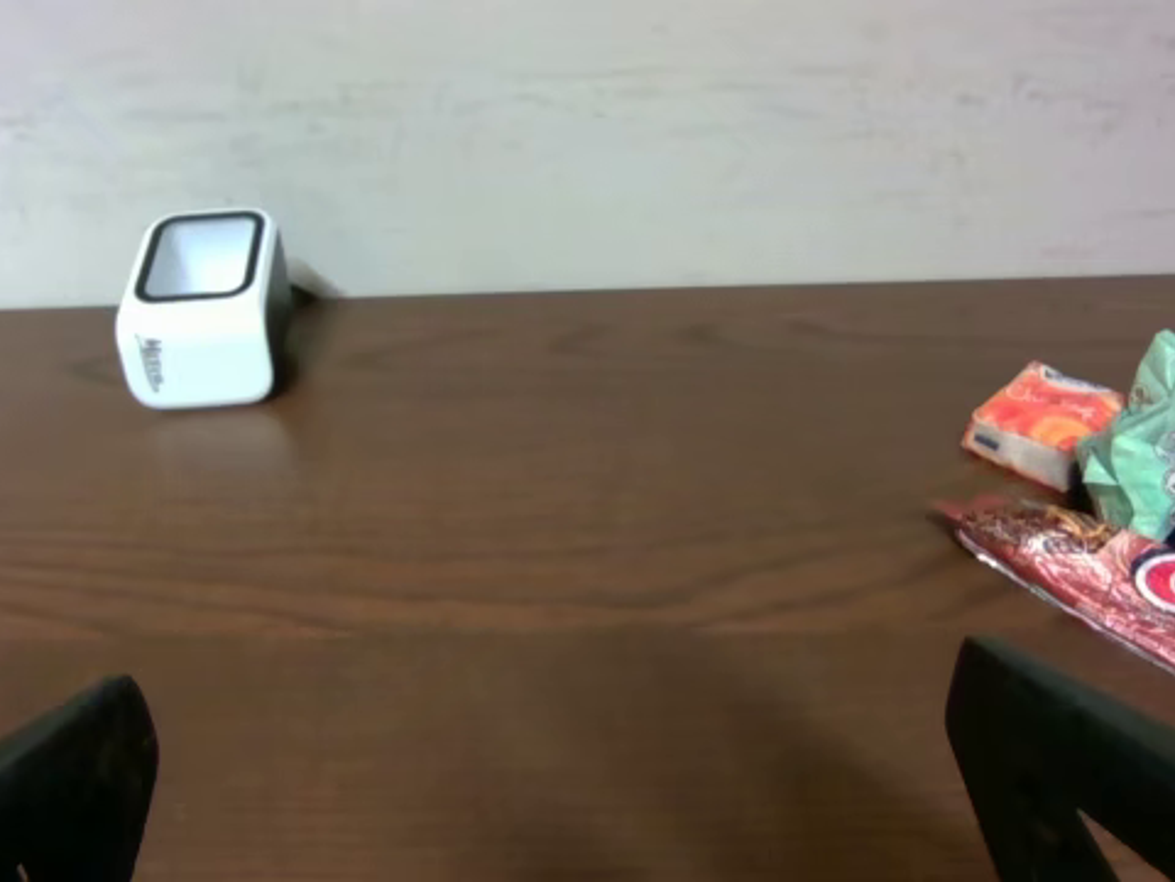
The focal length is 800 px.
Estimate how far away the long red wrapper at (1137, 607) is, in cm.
31.1
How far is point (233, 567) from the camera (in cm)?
36.7
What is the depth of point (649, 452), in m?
0.428
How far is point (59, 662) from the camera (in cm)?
32.3
